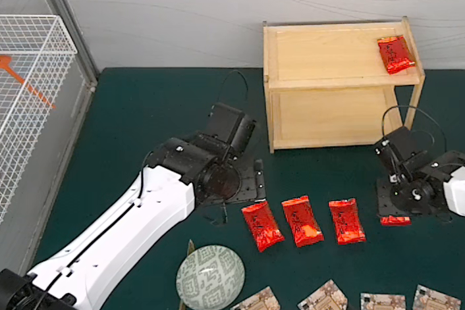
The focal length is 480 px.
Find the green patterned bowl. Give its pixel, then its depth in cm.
(209, 279), 88.3 cm
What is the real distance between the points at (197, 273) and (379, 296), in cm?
33.4
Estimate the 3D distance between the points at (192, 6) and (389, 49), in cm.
46.4
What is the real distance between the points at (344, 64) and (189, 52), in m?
0.44
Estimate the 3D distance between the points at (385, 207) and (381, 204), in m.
0.01
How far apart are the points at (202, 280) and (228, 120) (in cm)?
38.6
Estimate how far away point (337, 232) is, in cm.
93.5
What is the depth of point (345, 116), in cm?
111.9
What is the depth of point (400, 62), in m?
0.93
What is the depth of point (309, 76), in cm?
93.7
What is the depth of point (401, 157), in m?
0.73
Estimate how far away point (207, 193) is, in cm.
58.6
